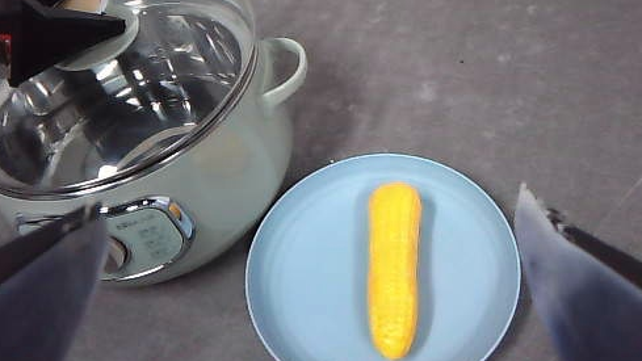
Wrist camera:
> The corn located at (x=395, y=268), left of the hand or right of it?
right
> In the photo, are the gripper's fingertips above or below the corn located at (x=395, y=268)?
Above
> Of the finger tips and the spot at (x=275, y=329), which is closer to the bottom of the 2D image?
The spot at (x=275, y=329)
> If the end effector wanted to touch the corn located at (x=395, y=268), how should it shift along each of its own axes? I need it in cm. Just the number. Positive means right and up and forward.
(5.6, -18.3, 22.6)
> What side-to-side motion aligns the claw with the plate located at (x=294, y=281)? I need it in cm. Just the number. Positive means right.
-1.6
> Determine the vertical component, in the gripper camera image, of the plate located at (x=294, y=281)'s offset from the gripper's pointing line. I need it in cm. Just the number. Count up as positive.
-22.0
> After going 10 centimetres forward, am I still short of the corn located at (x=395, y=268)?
Yep
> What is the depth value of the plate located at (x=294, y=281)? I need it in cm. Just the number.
45.4
